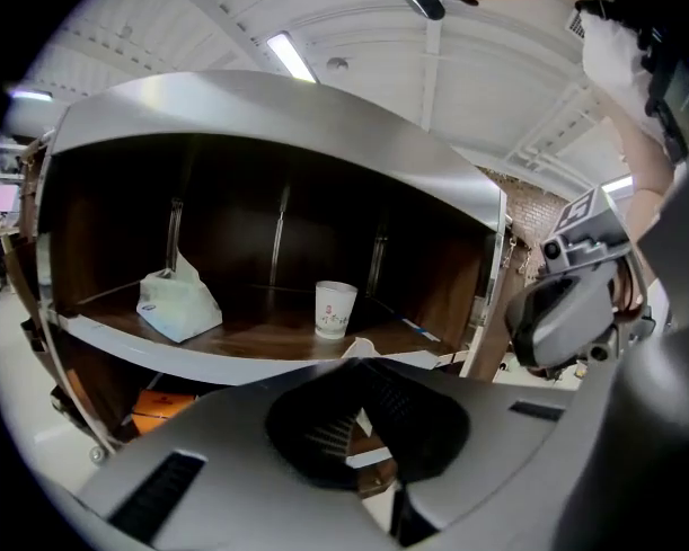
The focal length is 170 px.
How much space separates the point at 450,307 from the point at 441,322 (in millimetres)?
41

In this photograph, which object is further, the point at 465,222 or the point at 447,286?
the point at 447,286

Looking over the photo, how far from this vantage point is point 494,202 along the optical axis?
0.662 feet

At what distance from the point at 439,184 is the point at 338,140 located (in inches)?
4.68

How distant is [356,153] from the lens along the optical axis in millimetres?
129

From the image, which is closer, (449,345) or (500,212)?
(500,212)

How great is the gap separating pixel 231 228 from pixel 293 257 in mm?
201

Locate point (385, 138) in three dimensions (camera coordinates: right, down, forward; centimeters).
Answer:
(3.7, -13.0, 13.3)

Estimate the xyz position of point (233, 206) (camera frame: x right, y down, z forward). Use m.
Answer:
(-0.316, -0.197, 0.423)

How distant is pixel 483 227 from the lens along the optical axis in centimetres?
21.4

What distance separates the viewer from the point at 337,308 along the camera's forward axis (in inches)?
10.50

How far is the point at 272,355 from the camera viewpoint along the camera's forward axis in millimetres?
194

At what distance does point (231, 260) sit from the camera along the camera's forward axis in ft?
1.47

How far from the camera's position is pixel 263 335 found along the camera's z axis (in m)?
0.23

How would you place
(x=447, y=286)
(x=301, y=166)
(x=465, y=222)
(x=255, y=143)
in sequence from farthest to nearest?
(x=447, y=286) > (x=465, y=222) > (x=301, y=166) > (x=255, y=143)

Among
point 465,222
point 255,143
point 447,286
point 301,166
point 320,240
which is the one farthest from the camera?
point 320,240

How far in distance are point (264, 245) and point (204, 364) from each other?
378 millimetres

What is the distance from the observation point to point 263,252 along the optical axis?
47.4 cm

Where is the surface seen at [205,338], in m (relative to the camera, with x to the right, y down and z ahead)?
(-0.186, 0.083, 0.186)

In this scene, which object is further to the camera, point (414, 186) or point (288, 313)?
point (288, 313)

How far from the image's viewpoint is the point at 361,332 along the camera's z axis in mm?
311

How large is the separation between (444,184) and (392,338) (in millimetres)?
270

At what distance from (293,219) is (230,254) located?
0.693 feet
